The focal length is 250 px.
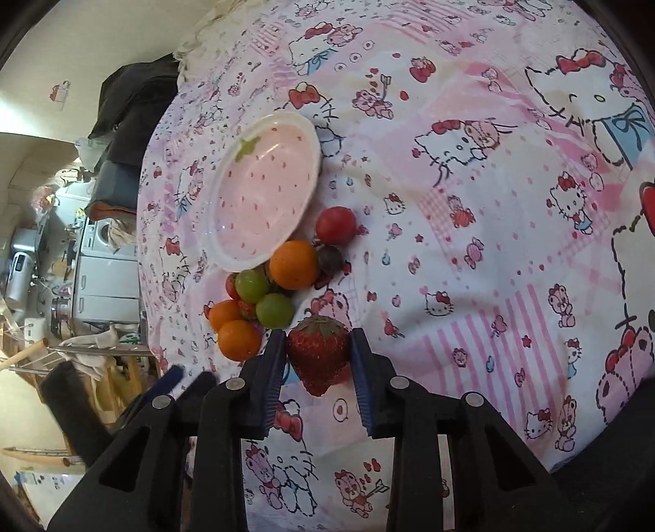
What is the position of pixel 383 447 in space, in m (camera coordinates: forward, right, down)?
(0.136, 0.045, 0.118)

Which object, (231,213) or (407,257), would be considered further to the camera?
(231,213)

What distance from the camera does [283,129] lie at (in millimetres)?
267

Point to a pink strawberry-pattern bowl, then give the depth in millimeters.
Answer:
(216, 245), 304 millimeters

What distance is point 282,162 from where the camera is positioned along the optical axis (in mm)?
280

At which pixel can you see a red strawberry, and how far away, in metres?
(317, 356), 0.111 metres

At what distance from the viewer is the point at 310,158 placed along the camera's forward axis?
0.238 meters

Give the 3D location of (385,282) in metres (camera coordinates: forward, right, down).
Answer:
(0.164, 0.045, 0.007)

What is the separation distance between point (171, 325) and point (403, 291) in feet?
1.179

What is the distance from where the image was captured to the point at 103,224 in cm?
206.7

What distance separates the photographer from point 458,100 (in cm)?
14.0

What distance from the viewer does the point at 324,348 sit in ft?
0.363

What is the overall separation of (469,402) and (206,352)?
1.076ft

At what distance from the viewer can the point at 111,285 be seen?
77.80 inches

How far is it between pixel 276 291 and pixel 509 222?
0.197 meters

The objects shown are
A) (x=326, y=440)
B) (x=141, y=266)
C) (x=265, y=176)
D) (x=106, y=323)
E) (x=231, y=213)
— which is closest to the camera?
(x=326, y=440)

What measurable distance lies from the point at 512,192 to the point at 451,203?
1.68 inches

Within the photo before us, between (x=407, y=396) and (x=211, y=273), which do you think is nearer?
(x=407, y=396)

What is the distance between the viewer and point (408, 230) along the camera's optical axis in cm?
16.4
